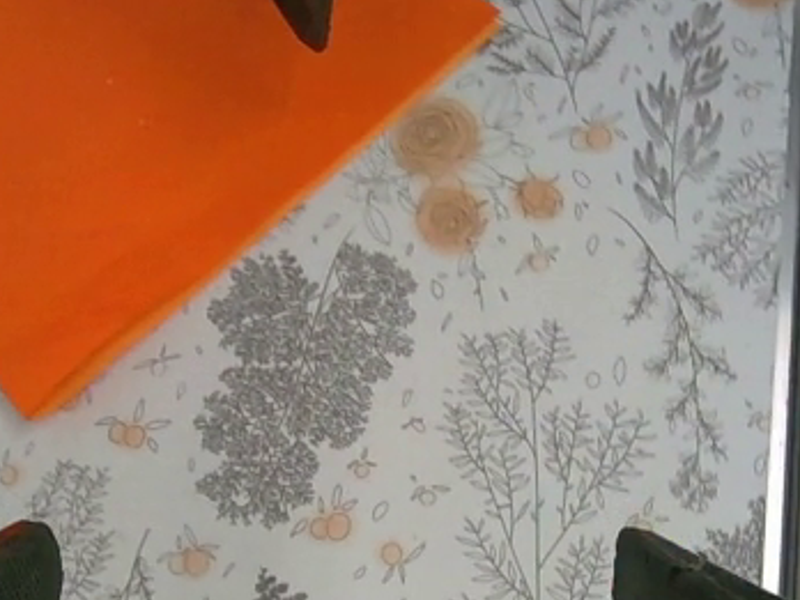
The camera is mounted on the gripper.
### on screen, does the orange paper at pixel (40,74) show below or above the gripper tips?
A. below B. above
B

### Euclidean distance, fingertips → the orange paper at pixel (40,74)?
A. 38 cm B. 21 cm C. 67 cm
A

